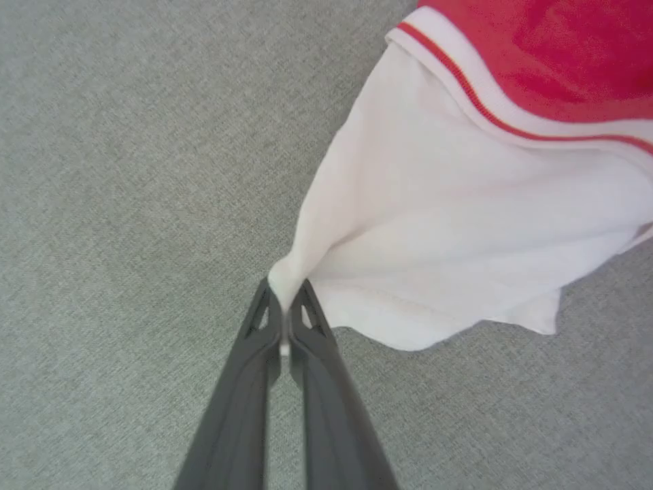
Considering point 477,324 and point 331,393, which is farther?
point 477,324

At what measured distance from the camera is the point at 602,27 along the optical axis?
0.137 meters

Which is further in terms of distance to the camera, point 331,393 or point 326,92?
point 326,92

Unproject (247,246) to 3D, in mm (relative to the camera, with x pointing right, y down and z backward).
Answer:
(-33, 1, -139)

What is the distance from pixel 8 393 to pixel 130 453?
0.215ft

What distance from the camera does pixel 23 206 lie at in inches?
5.72

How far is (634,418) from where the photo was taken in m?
0.145

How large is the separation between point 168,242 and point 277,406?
0.270 ft

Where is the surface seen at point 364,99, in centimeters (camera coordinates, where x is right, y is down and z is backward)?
(1.5, -6.0, -13.9)

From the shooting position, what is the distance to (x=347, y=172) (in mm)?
134

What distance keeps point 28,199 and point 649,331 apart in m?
0.280

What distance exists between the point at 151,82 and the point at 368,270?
0.132 m

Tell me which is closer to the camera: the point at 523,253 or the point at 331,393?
the point at 331,393

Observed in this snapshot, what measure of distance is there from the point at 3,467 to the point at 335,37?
24.9 centimetres

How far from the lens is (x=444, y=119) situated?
5.44 inches

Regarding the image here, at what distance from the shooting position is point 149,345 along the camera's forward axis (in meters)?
0.138

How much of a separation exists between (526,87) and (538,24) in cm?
2.8

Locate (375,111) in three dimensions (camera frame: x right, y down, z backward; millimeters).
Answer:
(20, -55, -139)

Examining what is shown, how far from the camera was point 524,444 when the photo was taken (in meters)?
0.142

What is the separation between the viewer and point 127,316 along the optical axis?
13.9 centimetres

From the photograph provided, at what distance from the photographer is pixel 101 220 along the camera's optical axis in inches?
5.61
